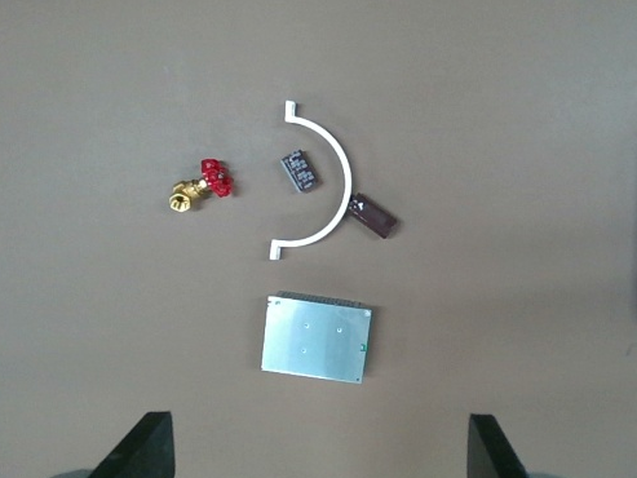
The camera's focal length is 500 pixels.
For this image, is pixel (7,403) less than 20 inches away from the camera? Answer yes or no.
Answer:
no
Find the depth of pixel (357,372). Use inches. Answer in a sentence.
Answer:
Relative to the camera, pixel (357,372) sits at a depth of 24.7 inches.
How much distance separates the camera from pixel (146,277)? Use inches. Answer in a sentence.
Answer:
From where the picture was taken, pixel (146,277) is about 27.0 inches away.
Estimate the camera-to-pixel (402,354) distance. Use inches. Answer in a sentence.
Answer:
Pixel (402,354) is at a depth of 26.0 inches.
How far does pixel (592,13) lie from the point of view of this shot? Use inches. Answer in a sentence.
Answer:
Pixel (592,13) appears at a camera distance of 23.1 inches.
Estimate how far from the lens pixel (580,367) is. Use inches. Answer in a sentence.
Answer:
Seen from the camera, pixel (580,367) lies at a depth of 25.0 inches.
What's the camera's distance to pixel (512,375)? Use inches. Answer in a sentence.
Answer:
The camera is separated from pixel (512,375) by 25.4 inches.
